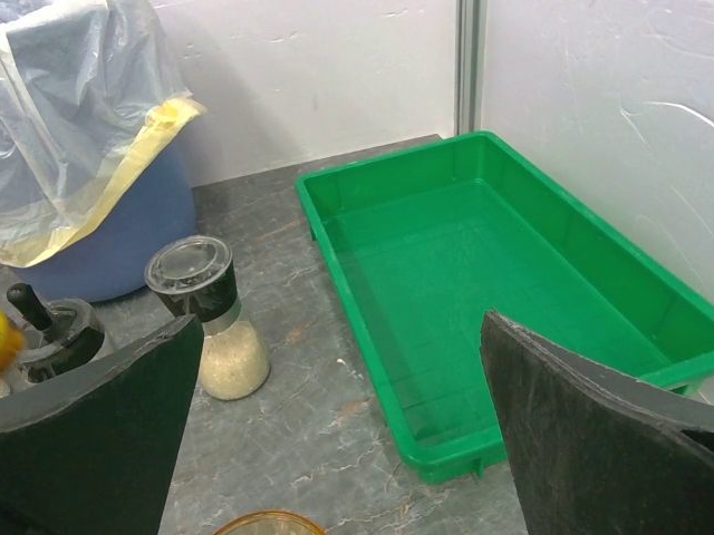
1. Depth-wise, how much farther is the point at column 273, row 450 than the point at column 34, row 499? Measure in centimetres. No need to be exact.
Approximately 30 centimetres.
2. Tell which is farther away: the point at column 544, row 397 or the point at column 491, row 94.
Looks like the point at column 491, row 94.
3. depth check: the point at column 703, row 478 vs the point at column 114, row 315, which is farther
The point at column 114, row 315 lies farther out.
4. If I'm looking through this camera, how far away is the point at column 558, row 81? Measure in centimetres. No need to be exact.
Around 50 centimetres.
